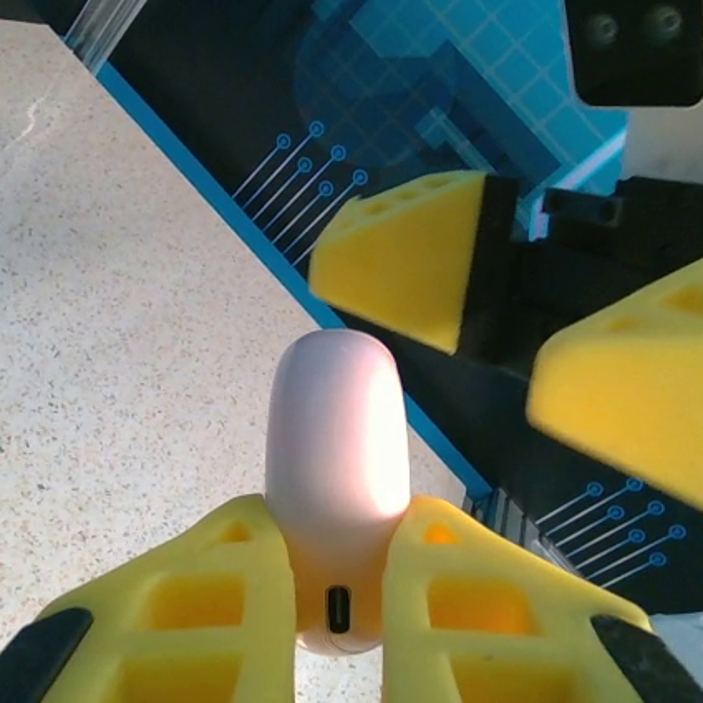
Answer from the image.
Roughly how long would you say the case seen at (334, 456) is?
4 cm.
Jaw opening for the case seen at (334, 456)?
2 cm.
